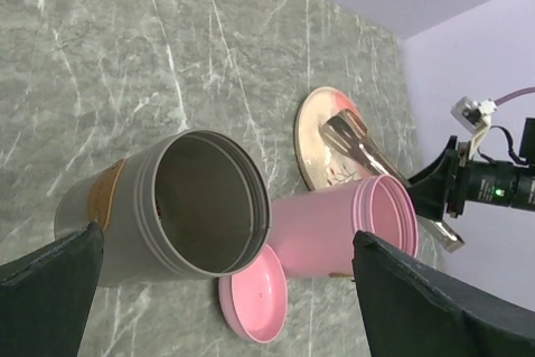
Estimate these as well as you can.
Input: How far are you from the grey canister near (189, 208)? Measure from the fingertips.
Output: Roughly 10.4 in
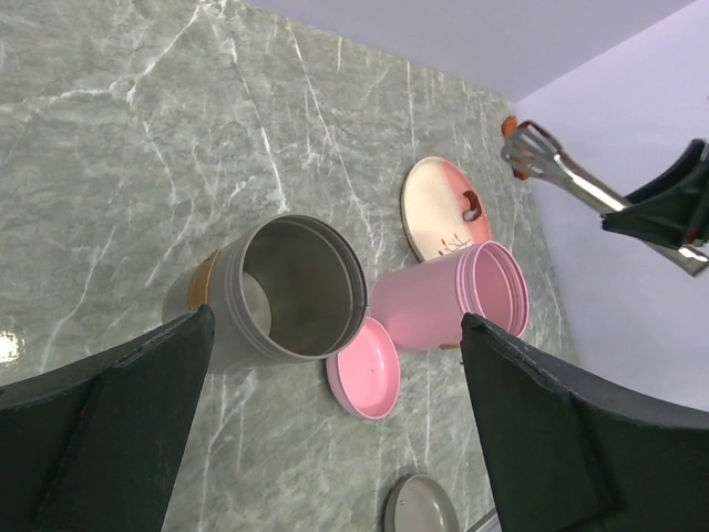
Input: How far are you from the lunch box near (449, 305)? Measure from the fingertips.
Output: Roughly 12.5 in
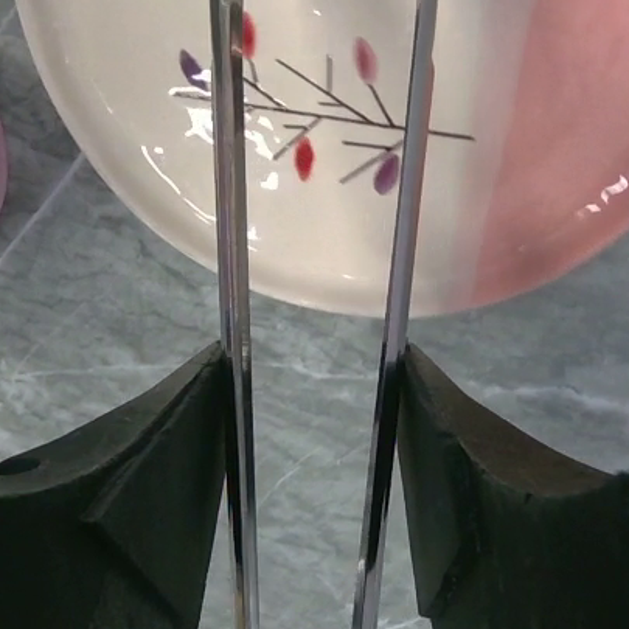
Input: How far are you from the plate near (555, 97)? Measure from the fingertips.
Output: Roughly 3.9 in
